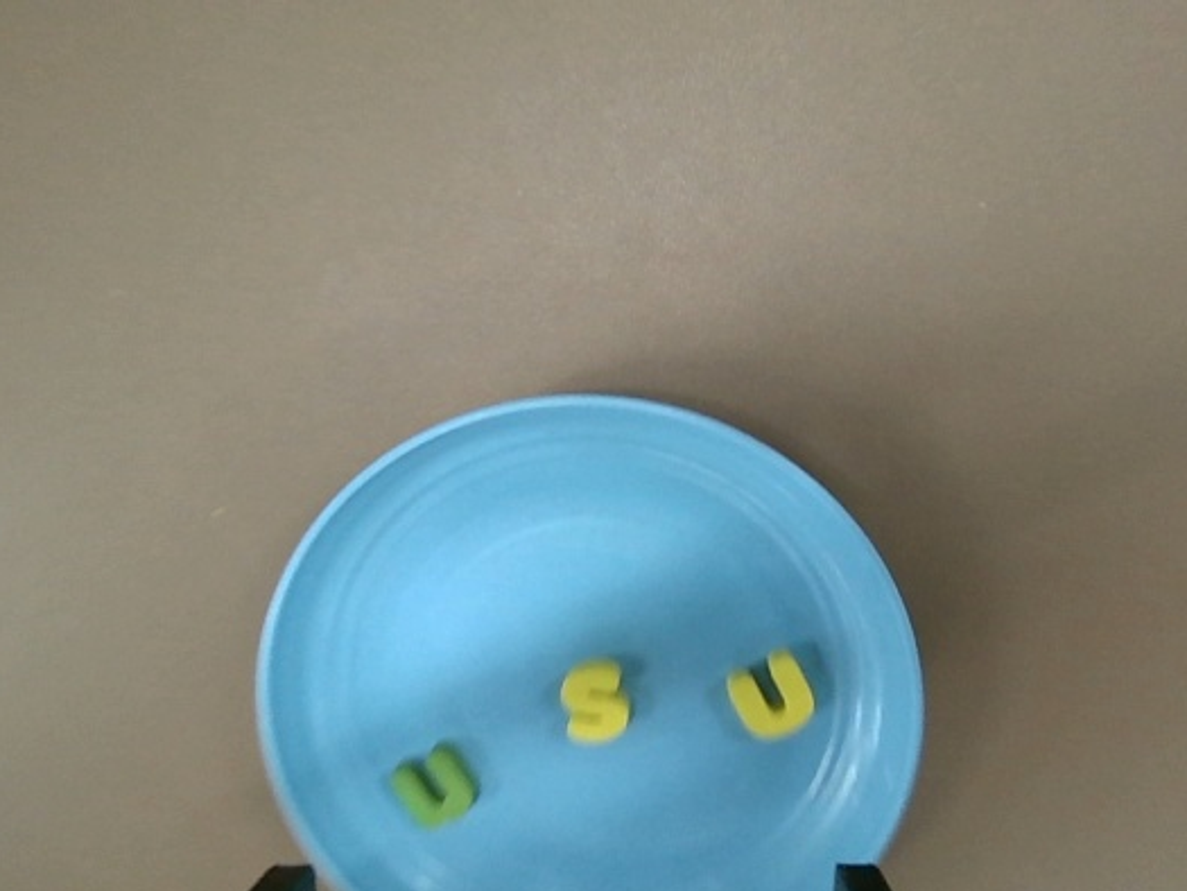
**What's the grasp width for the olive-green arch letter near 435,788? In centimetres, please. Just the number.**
2.5

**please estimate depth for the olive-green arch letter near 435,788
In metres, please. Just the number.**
0.290

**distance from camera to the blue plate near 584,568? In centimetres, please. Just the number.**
27.0

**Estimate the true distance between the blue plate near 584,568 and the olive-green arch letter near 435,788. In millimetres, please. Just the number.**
91

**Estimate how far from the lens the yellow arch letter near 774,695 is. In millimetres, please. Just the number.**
275

